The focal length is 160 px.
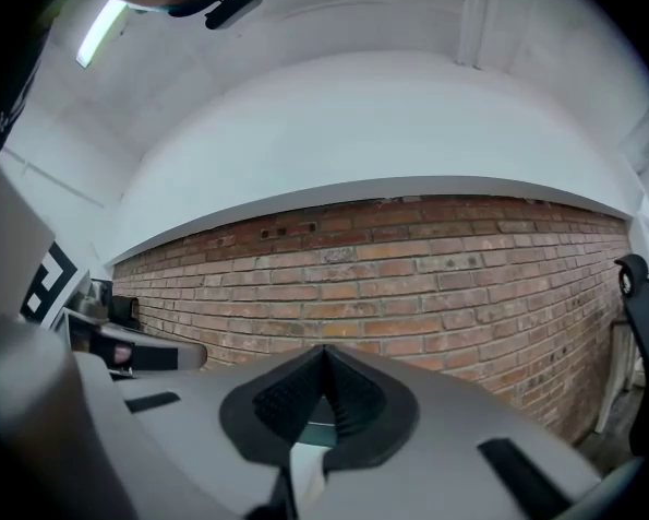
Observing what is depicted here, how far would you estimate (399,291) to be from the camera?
0.467 meters

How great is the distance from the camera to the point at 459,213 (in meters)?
0.483

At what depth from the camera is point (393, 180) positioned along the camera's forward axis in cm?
43.4

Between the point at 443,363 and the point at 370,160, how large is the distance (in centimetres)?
65.3

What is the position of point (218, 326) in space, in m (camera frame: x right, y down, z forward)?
(-0.429, 0.265, 0.571)

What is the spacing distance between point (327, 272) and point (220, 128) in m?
1.102

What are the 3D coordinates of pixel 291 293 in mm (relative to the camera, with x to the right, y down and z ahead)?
(-110, 112, 540)

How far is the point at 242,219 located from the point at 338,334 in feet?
1.835

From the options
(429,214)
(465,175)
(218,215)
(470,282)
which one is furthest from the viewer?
(218,215)

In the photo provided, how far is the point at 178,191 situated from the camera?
68.4 centimetres

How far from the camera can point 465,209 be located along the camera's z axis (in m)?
0.481

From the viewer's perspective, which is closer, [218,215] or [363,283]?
[363,283]

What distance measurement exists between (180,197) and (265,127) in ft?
1.814

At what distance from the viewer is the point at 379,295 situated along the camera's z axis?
477mm

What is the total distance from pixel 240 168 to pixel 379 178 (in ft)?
1.768

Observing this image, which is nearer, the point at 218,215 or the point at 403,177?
the point at 403,177

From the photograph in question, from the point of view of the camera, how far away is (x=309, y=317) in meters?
0.504

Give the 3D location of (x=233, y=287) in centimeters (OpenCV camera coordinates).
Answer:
(-36.0, 10.9, 60.1)

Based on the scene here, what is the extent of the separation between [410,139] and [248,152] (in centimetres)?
64.3

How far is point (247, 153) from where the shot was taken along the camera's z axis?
1.993ft

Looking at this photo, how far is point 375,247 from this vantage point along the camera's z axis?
1.710 ft

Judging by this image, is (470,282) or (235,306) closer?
(470,282)

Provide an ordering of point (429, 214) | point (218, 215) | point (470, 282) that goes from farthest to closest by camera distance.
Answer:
point (218, 215), point (429, 214), point (470, 282)
